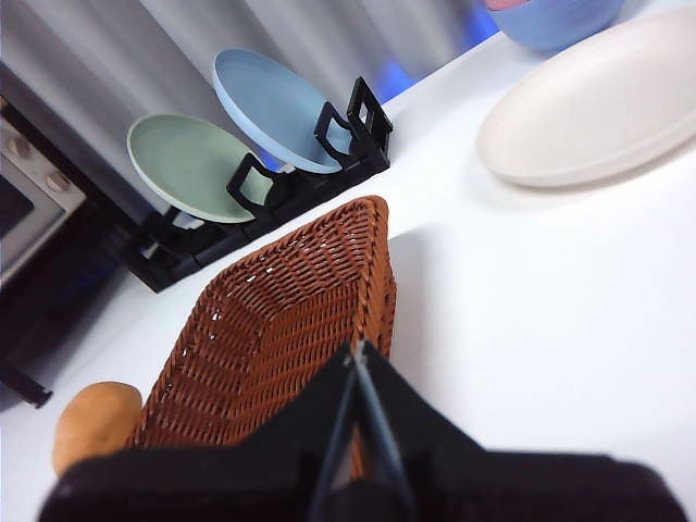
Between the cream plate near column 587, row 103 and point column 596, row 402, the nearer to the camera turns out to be point column 596, row 402.
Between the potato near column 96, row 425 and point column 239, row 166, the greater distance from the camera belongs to point column 239, row 166.
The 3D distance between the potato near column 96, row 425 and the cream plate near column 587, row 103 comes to 18.5 inches.
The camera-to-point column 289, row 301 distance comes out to 17.4 inches.
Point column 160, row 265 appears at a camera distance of 28.4 inches.
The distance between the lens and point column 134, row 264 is 28.0 inches.
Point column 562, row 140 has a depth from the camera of 15.8 inches.
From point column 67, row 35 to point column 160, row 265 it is 14.3 inches.
